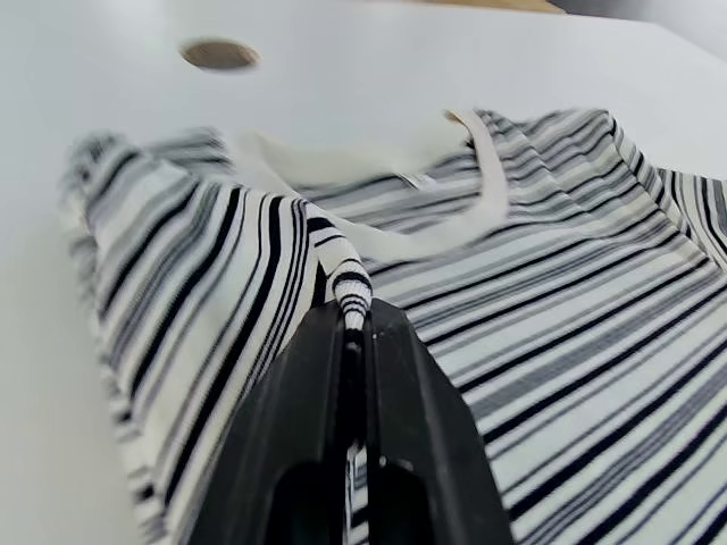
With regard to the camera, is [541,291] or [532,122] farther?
[532,122]

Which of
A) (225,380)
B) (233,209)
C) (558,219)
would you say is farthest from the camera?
(558,219)

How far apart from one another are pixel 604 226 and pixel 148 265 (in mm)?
241

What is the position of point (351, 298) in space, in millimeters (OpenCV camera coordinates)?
(-4, 1, 93)

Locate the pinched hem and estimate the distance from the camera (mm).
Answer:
[353, 293], 96 mm

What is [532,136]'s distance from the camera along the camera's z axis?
241 millimetres

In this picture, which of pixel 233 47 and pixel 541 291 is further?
pixel 233 47

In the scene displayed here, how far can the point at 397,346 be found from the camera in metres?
0.068

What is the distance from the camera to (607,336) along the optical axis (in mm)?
160

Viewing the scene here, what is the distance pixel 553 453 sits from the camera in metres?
0.120

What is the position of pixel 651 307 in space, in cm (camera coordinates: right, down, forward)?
(14.7, 0.7, 17.8)

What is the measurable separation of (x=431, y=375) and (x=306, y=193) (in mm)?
129

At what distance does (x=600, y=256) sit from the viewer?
193 millimetres

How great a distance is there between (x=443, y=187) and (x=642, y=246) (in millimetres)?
125

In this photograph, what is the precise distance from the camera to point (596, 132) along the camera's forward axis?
245mm

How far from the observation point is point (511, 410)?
12.7 cm

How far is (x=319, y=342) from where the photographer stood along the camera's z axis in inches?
2.74

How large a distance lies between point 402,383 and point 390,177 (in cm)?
15.2
